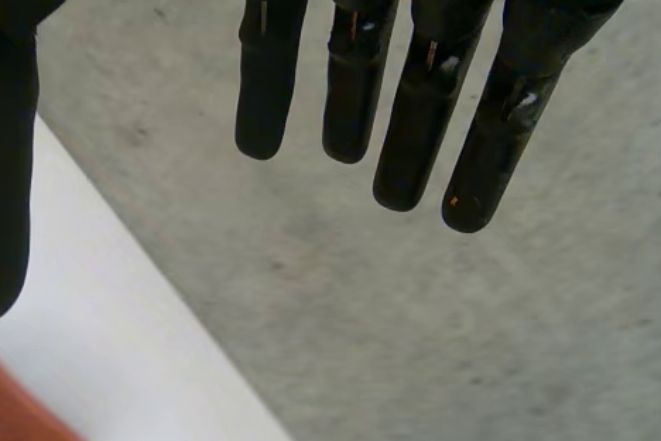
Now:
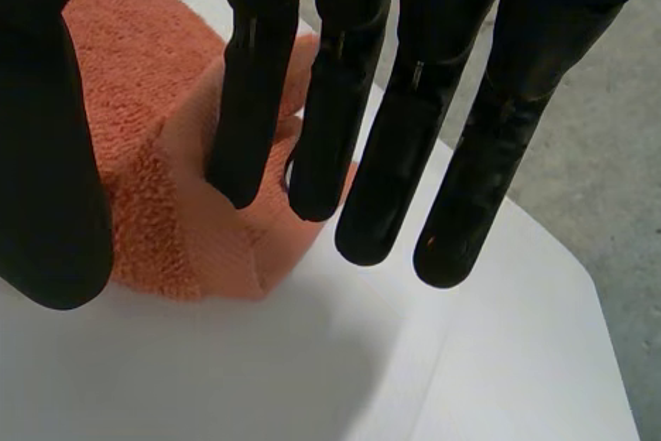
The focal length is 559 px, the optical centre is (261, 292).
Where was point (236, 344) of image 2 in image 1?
out of view
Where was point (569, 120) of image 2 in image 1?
[327, 362]
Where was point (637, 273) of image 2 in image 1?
out of view
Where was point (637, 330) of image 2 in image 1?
out of view
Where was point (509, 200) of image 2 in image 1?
[270, 416]
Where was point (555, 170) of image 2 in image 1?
[310, 398]
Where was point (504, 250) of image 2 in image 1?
out of view
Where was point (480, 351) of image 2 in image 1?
out of view
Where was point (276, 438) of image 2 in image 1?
out of view
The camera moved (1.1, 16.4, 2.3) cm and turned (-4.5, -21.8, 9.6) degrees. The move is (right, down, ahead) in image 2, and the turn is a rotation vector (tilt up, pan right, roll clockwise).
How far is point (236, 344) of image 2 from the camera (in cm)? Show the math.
In image 1: out of view, so can't triangulate
Depth ~ 15.0 cm
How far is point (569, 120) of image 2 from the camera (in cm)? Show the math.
In image 1: (327, 362)
Lens distortion: small
Corrected for the turn = (327, 362) rotated by (4.5, 21.8, -9.6) degrees = (572, 291)
Parallax in y = 291 - 120 = 171 px
Pixels from centre = 291 - 292 = -1 px
Depth = (focal length * move down - pixels from centre * move ahead) / parallax = (559 * 16.4 - (-1) * 2.3) / 171 = (9167.6 - (-2.3)) / 171 = 9169.9 / 171 = 53.6 cm
